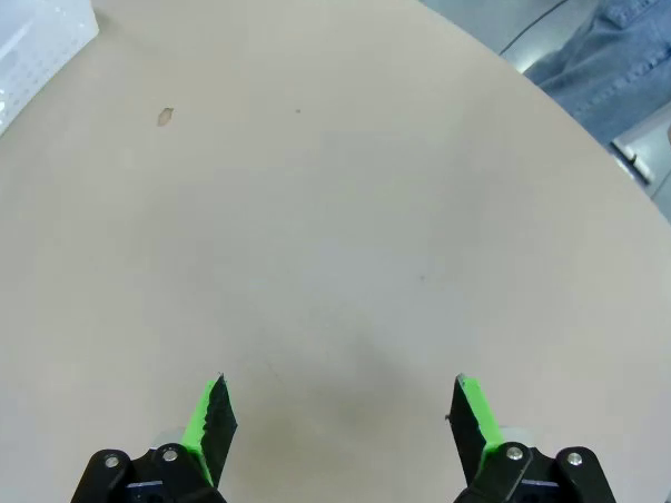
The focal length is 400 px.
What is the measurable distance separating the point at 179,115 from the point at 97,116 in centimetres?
6.9

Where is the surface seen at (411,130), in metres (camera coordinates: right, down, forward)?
(0.056, -0.090, 0.288)

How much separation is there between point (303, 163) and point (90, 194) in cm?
15.2

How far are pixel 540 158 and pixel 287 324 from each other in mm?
241

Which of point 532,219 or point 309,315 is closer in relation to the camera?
point 309,315

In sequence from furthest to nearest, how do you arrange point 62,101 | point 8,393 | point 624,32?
point 624,32 > point 62,101 > point 8,393

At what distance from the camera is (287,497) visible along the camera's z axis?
0.221 m

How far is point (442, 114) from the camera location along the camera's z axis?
29.5cm

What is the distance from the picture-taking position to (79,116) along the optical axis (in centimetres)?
25.6

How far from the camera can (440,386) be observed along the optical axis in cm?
25.0

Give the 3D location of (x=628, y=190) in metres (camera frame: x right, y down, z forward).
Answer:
(0.280, -0.062, 0.313)

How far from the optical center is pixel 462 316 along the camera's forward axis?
26.3 cm

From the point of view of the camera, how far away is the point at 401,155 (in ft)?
0.925

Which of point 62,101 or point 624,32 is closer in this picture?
point 62,101

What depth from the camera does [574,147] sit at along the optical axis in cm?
31.1

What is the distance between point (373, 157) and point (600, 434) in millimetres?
290

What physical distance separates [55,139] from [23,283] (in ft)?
0.364

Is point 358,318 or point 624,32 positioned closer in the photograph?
point 358,318

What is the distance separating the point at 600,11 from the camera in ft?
1.679

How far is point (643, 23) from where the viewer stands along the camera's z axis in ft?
1.377

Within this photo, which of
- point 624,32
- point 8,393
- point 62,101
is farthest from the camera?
point 624,32

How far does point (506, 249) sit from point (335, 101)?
16.6 cm

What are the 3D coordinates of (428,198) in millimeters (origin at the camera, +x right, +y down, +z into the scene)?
(66, -37, 278)
